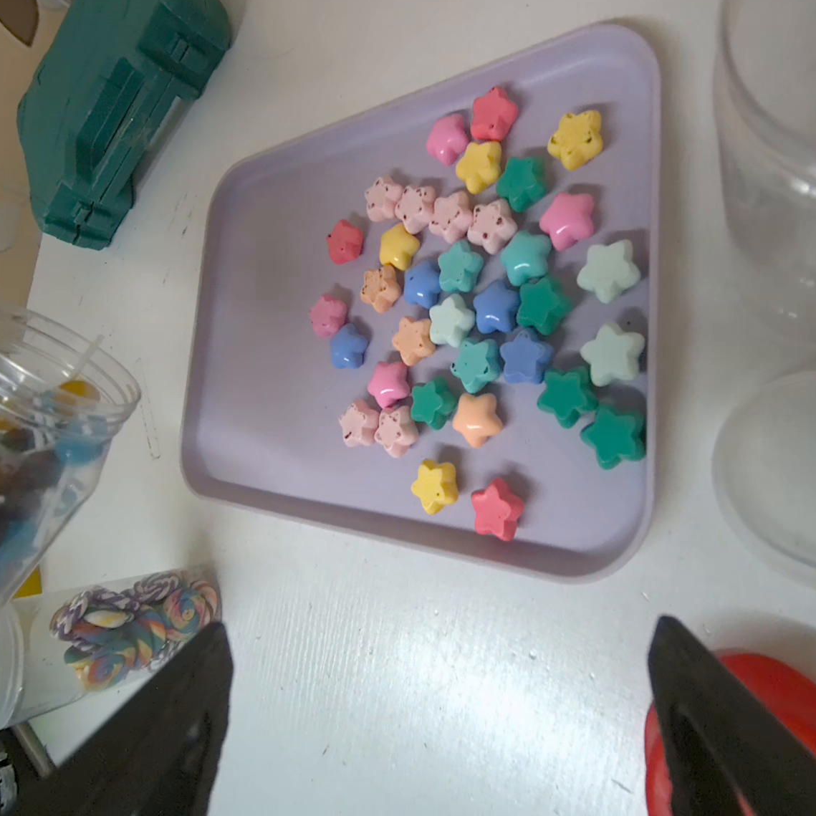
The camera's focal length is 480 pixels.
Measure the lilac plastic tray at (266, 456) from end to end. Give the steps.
Physical span ≈ 22.3 cm
Edge pixels: (417, 545), (423, 90)
Apparent span = sqrt((423 - 417)^2 + (545 - 90)^2) = 455 px
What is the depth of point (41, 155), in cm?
44.5
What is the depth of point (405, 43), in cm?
28.9
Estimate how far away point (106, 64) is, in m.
0.393
